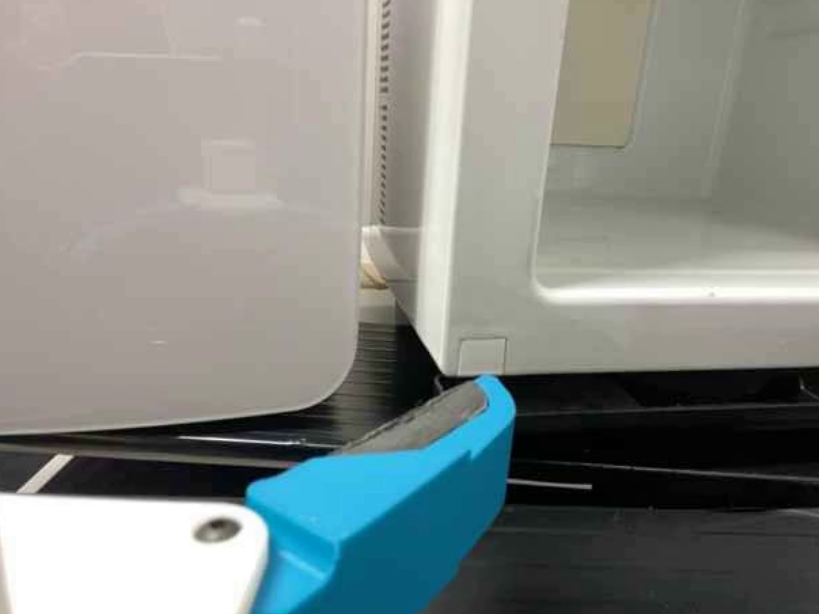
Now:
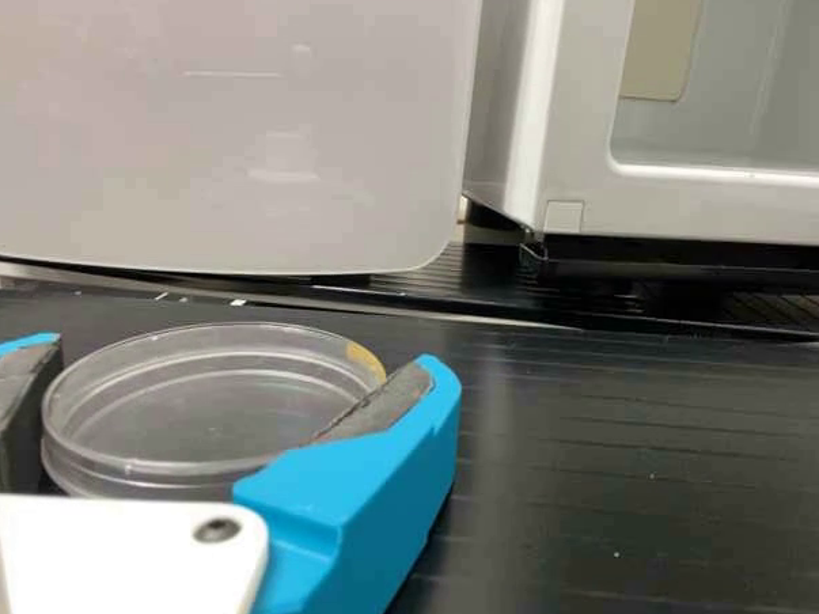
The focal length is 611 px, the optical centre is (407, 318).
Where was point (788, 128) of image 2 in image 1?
[745, 178]
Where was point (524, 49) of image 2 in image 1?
[417, 154]
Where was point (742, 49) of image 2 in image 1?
[690, 92]
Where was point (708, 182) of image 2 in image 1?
[656, 306]
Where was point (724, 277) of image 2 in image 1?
[683, 420]
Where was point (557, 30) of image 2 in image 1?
[451, 138]
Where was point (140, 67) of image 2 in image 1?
out of view
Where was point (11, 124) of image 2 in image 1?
out of view
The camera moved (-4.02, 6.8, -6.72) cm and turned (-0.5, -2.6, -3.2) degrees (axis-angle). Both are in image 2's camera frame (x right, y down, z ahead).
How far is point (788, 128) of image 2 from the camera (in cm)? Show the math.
In image 1: (745, 178)
Lens distortion: small
Corrected for the turn = (745, 178) rotated by (0.5, 2.6, 3.2) degrees = (791, 189)
Parallax in y = 189 - 128 = 61 px
Pixels from centre = 189 - 318 = -129 px
Depth = (focal length * move down - pixels from centre * move ahead) / parallax = (611 * 6.8 - (-129) * (-6.72)) / 61 = (4154.8 - 866.88) / 61 = 3287.92 / 61 = 53.9 cm
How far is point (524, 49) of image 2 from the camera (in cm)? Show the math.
In image 1: (417, 154)
Lens distortion: small
Corrected for the turn = (417, 154) rotated by (0.5, 2.6, 3.2) degrees = (454, 150)
Parallax in y = 150 - 49 = 101 px
Pixels from centre = 150 - 318 = -168 px
Depth = (focal length * move down - pixels from centre * move ahead) / parallax = (611 * 6.8 - (-168) * (-6.72)) / 101 = (4154.8 - 1128.96) / 101 = 3025.84 / 101 = 30.0 cm
